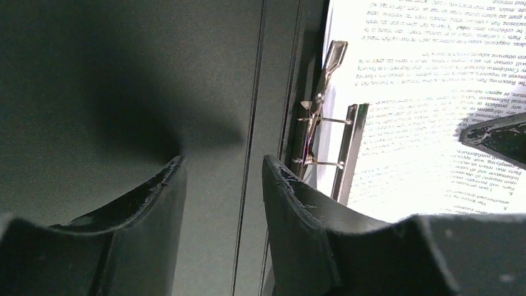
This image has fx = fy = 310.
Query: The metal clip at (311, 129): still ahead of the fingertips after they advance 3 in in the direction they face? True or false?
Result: False.
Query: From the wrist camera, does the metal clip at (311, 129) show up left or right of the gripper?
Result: Should be right.
